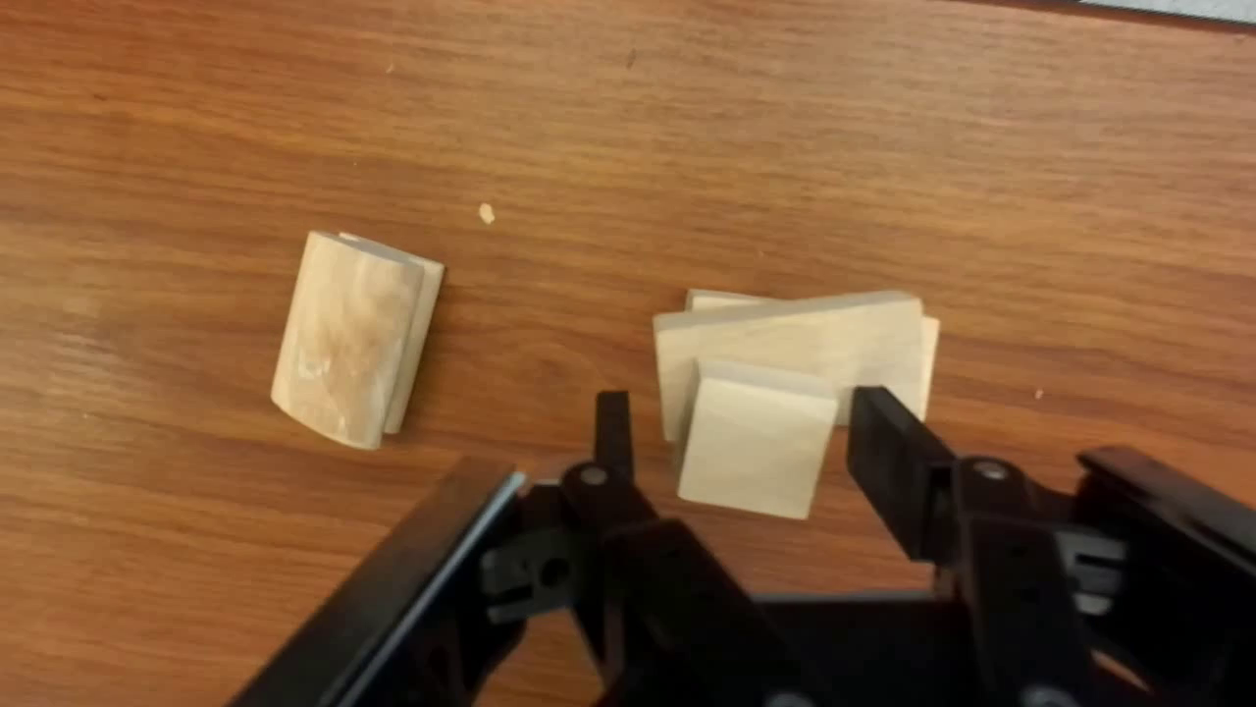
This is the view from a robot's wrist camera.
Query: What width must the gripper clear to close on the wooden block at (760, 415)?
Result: 35 millimeters.
